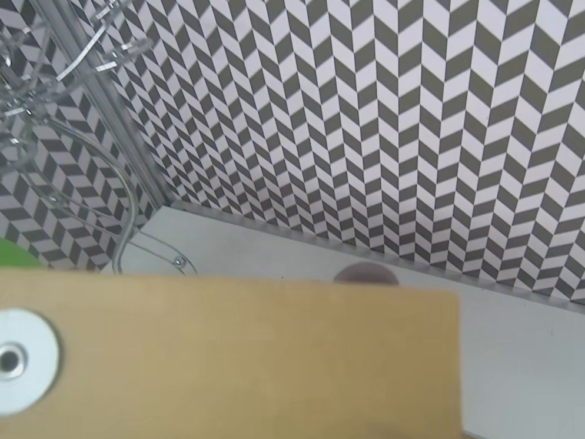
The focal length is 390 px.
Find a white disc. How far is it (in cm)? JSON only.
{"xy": [10, 349], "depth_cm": 8.6}
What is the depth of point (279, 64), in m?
0.469
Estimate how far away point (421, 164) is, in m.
0.476
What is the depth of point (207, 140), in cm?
62.4
